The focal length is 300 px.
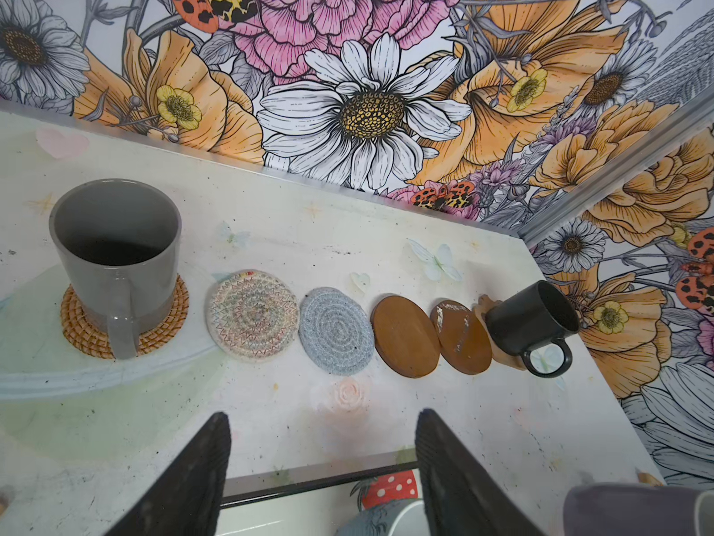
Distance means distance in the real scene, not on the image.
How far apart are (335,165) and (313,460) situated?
0.433 m

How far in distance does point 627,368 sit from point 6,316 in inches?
38.18

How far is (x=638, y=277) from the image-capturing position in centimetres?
67.9

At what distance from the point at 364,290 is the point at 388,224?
167 mm

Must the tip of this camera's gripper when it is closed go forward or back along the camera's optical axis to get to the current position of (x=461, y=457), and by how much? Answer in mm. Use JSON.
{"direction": "back", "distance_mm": 17}

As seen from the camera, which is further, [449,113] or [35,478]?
[449,113]

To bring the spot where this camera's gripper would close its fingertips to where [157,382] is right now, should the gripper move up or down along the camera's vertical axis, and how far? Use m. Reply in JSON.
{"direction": "down", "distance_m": 0.052}

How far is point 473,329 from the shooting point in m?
0.508

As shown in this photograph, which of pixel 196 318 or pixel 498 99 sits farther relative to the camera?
pixel 498 99

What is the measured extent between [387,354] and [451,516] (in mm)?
324

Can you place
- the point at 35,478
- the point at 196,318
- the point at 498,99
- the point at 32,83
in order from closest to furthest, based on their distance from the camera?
the point at 35,478
the point at 196,318
the point at 32,83
the point at 498,99

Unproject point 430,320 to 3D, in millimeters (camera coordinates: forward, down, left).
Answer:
(471, 73, -107)

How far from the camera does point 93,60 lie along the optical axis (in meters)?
0.334

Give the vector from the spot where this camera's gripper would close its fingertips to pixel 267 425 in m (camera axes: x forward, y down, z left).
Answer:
(0.201, 0.098, 0.079)

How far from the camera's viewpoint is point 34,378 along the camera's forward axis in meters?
0.222

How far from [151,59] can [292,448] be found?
46.2 cm

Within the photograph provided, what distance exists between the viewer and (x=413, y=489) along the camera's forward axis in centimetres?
33.5

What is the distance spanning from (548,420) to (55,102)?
83.0 cm

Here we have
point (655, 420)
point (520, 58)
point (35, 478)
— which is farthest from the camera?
point (655, 420)

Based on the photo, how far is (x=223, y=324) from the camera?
12.45 inches

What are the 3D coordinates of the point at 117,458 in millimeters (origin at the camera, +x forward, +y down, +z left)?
(226, 143, 193)

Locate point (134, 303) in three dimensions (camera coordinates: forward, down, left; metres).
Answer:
(0.225, 0.027, 0.179)

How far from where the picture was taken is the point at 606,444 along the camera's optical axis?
54.1 centimetres

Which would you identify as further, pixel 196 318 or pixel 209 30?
pixel 209 30

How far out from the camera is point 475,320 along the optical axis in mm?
525

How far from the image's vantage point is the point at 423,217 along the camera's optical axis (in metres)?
0.638

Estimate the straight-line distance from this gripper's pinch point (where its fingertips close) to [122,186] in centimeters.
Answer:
24.0
